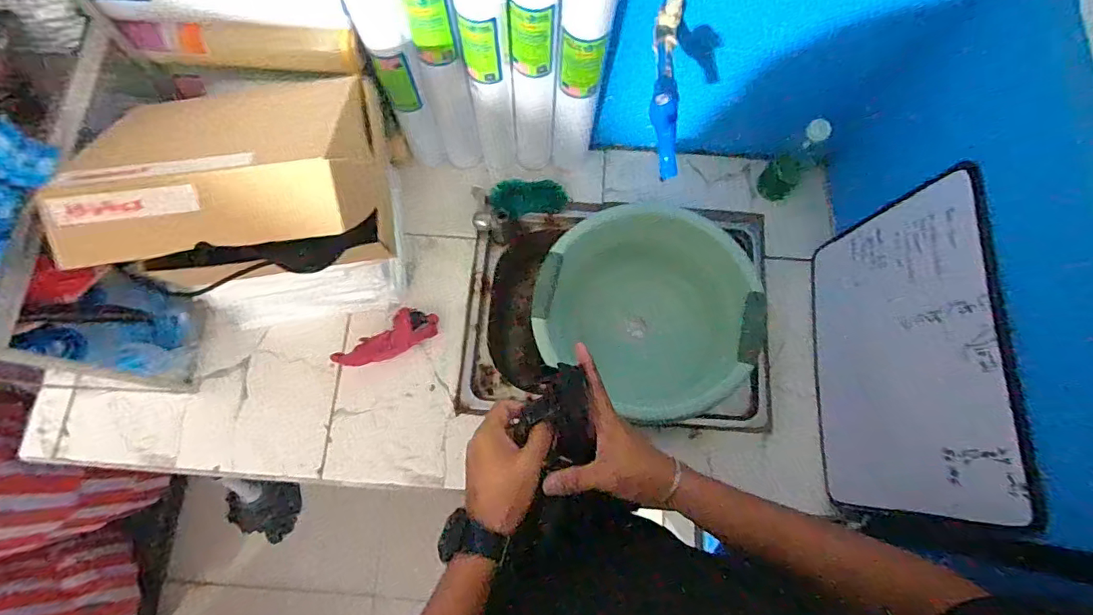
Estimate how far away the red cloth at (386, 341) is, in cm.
80.0
